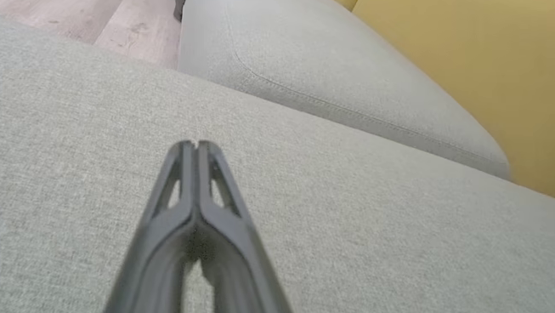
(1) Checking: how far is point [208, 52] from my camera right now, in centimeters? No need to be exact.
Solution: 73 cm
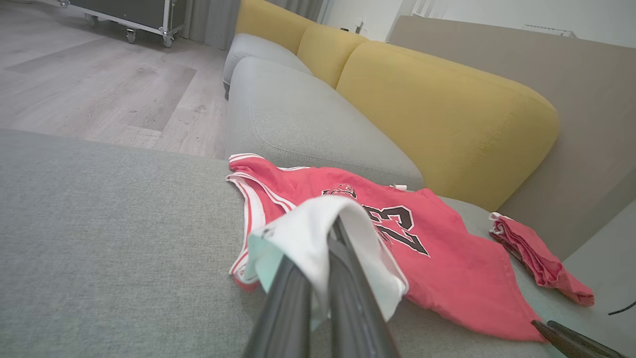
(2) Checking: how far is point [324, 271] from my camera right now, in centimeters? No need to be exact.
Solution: 7 cm
